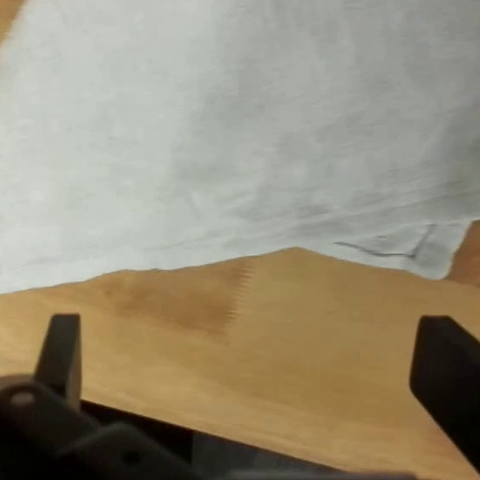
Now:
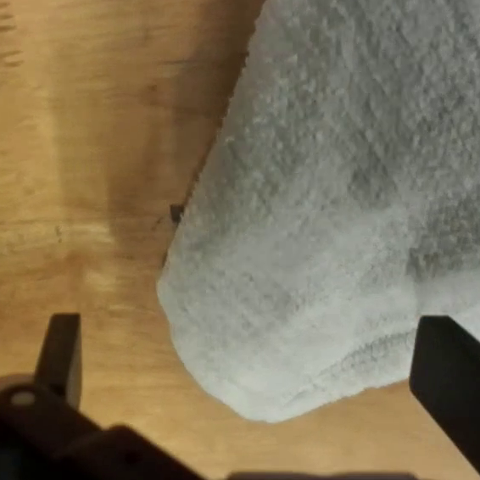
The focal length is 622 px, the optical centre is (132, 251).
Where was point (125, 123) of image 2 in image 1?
out of view
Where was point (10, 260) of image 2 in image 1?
out of view
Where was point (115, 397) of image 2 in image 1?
out of view
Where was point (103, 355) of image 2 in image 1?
out of view
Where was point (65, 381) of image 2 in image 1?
on the gripper
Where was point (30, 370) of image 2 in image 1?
out of view
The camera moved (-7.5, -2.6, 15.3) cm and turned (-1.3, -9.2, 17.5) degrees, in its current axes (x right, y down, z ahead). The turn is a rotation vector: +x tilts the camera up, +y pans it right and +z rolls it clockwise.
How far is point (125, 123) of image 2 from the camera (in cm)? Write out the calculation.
In image 1: out of view, so can't triangulate
Depth by eye ~ 18.0 cm
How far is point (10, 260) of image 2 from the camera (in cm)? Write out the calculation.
In image 1: out of view, so can't triangulate
Depth by eye ~ 21.2 cm
